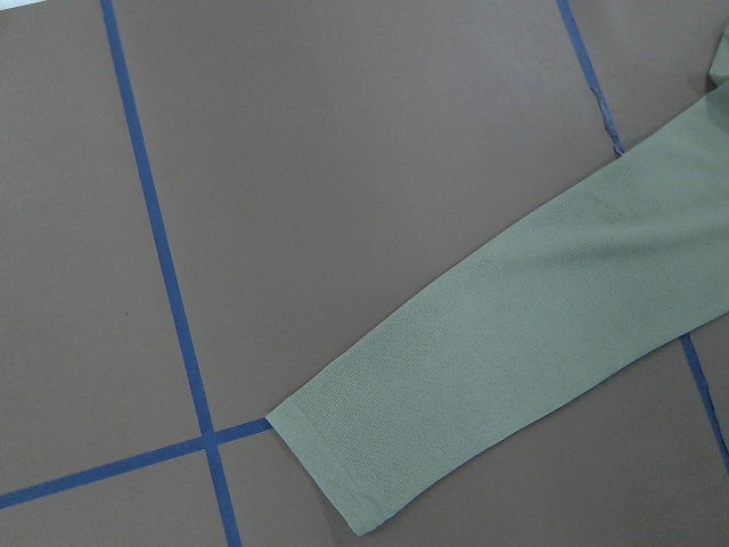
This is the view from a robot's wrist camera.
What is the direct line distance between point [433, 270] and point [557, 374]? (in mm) 132
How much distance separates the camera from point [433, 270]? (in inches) 17.4
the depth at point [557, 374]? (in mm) 434
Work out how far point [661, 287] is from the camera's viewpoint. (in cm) 45.2
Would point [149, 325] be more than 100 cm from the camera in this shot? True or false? False
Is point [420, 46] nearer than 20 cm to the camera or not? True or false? False
